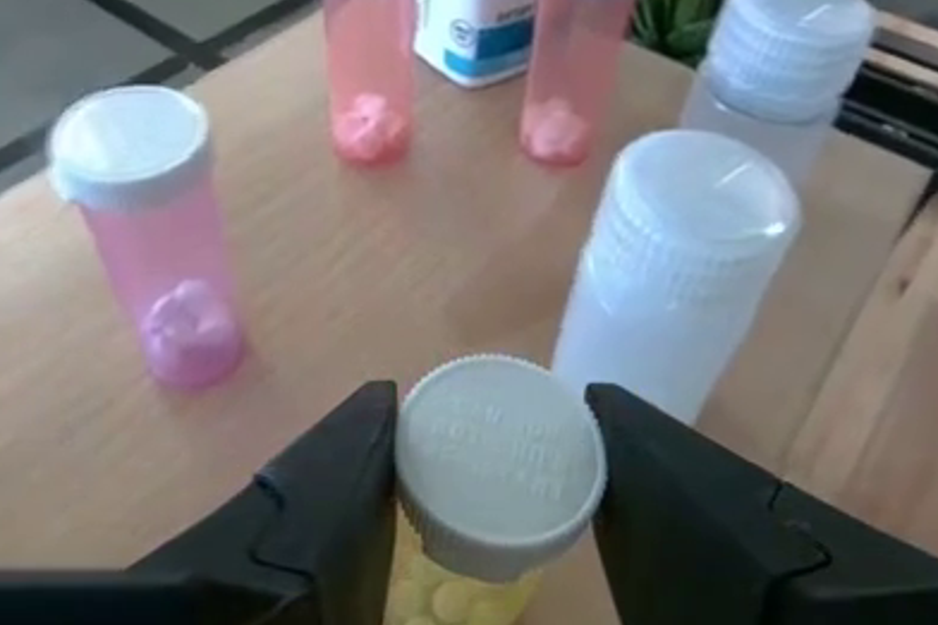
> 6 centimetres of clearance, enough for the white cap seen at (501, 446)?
Yes.
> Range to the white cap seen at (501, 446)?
9.7 centimetres.
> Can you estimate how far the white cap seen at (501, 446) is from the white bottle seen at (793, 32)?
12.7 centimetres.
